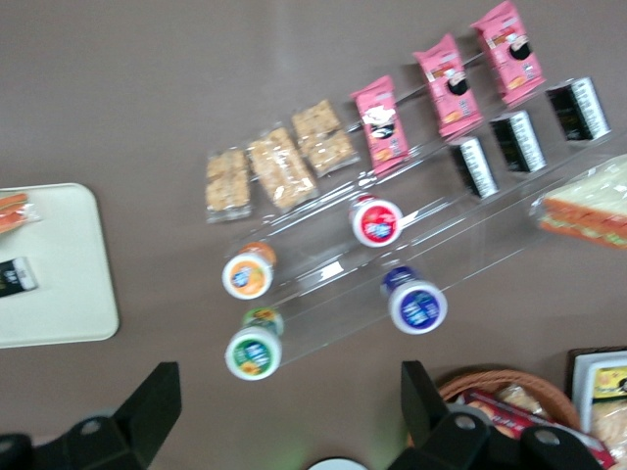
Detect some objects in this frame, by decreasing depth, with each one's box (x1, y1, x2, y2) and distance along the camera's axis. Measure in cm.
- white tray: [572, 351, 627, 433], 63.2 cm
- white tray: [0, 183, 119, 348], 63.1 cm
- clear acrylic display stand: [226, 88, 627, 365], 62.8 cm
- brown wicker basket: [439, 369, 581, 430], 60.9 cm
- cracker packet: [0, 191, 41, 233], 58.8 cm
- red snack packet: [457, 389, 615, 469], 57.2 cm
- cracker packet: [248, 127, 318, 212], 55.0 cm
- cracker packet: [206, 148, 252, 223], 54.8 cm
- cracker packet: [292, 99, 360, 177], 54.5 cm
- pink snack packet: [351, 75, 409, 174], 52.4 cm
- pink snack packet: [413, 34, 483, 140], 51.9 cm
- pink snack packet: [471, 0, 545, 107], 50.3 cm
- wrapped sandwich: [540, 155, 627, 249], 39.4 cm

